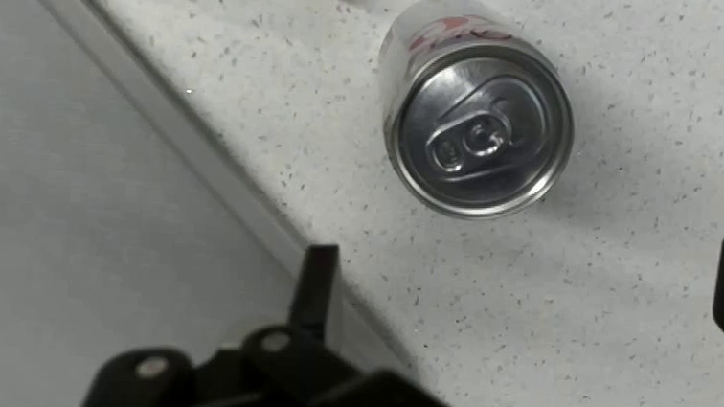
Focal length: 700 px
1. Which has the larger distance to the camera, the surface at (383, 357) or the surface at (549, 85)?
the surface at (383, 357)
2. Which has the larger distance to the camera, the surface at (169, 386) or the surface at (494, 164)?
the surface at (494, 164)
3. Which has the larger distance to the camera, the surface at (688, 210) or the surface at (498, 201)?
the surface at (688, 210)
